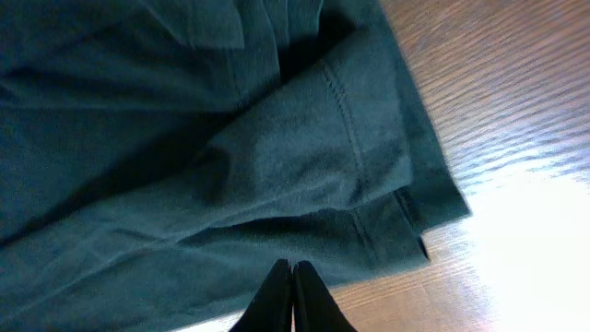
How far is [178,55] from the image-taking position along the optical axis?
0.498 feet

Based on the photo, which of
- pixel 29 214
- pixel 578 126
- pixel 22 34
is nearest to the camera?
pixel 578 126

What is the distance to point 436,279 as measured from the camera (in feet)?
0.563

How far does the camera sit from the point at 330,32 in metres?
0.137

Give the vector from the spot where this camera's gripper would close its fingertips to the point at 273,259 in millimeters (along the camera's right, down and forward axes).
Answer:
(-11, 22, 85)

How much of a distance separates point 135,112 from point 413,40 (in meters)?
0.148

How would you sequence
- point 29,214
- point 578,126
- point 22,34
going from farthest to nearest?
1. point 29,214
2. point 22,34
3. point 578,126

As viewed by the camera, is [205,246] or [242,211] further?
[205,246]

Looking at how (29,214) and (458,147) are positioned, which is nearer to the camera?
(458,147)

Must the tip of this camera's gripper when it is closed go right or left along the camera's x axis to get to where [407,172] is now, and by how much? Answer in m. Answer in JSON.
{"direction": "right", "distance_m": 0.059}

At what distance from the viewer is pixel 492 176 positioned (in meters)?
0.149

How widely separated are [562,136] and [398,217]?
84mm

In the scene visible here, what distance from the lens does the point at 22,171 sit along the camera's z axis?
18.9cm

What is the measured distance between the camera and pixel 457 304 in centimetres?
17.5

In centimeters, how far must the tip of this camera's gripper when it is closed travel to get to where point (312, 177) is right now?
6.2

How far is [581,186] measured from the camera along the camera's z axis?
5.70 inches

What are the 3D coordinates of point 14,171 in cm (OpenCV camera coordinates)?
(-17.8, 0.4, 19.0)

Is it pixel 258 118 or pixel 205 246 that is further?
pixel 205 246

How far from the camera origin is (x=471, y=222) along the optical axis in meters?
0.158

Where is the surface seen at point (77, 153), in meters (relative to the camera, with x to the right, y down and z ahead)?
(-0.130, -0.007, 0.179)

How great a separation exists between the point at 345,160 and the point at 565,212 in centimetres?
11.5

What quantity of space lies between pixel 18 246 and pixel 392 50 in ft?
0.868

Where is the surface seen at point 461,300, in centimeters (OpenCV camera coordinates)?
(9.9, 7.9, 17.3)

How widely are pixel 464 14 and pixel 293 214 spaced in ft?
0.408

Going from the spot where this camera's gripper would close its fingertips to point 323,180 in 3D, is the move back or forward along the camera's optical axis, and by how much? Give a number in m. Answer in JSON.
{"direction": "forward", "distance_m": 0.055}

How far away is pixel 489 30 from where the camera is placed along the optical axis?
0.130m

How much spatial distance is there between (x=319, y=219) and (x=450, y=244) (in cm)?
7.3
